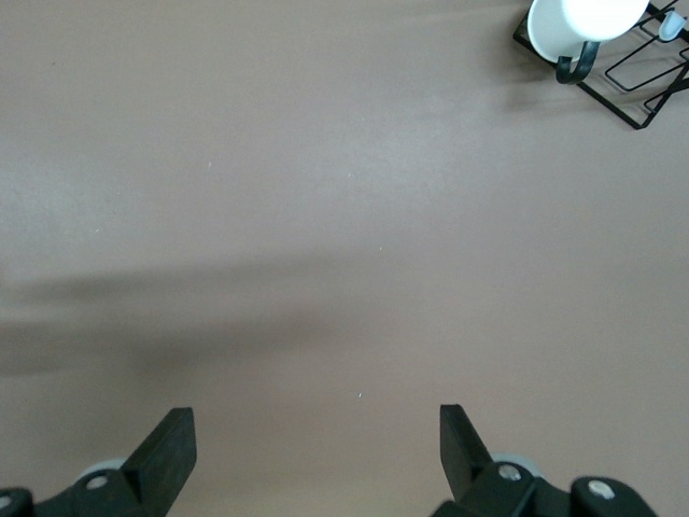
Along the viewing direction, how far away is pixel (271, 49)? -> Roughly 552 mm.
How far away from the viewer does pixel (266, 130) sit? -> 567 mm, roughly.
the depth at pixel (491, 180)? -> About 581 mm from the camera.
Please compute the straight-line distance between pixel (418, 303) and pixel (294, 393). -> Straight line: 228 mm.
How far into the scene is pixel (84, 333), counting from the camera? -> Looks like 604 mm.
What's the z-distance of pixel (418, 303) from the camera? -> Approximately 605 mm.
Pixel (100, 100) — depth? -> Depth: 558 mm.
